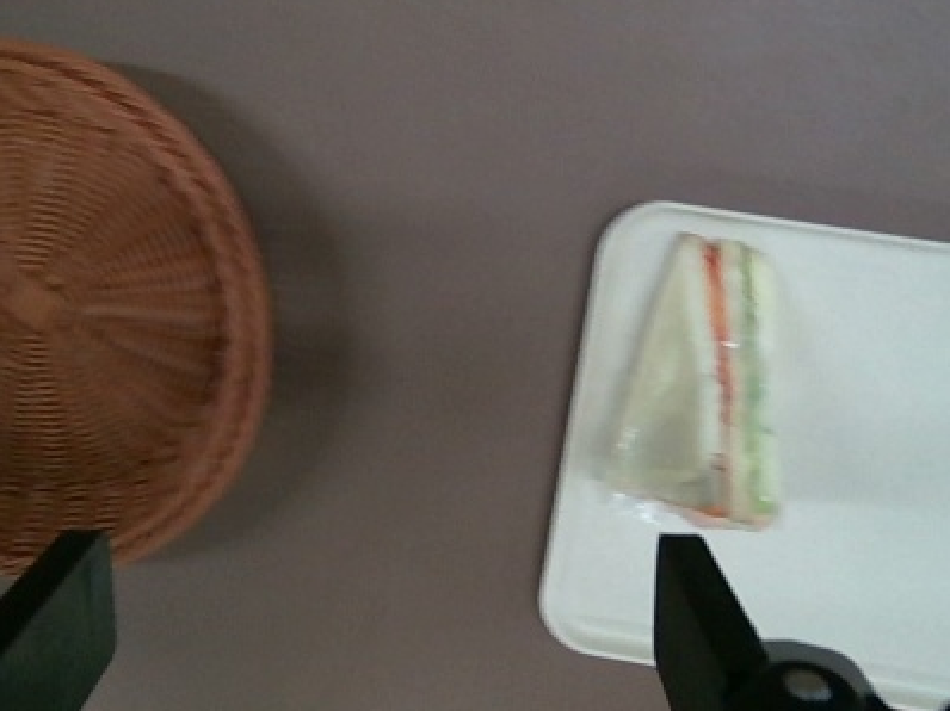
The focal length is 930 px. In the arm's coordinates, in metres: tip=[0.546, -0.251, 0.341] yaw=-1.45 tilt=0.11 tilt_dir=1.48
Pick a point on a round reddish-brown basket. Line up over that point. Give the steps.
Round reddish-brown basket: pixel (10, 294)
Where the gripper would land: (504, 251)
Offset right in the picture ~ -0.281 m
Offset up in the picture ~ -0.024 m
Picture right, in the arm's axes = (cos(yaw), sin(yaw)) = (cos(-1.45), sin(-1.45)) = (0.121, -0.993)
Picture up, in the arm's axes = (-sin(yaw), cos(yaw)) = (0.993, 0.121)
Move = offset right * picture right + offset up * picture up = -0.281 * (0.121, -0.993) + (-0.024) * (0.993, 0.121) = (-0.058, 0.276) m
Goal = tip + move = (0.546, -0.251) + (-0.058, 0.276) = (0.488, 0.025) m
Length of the move = sqrt((-0.058)**2 + 0.276**2) = 0.282 m
Lined up before moving (within 0.02 m)? 0.282 >= 0.02, so no
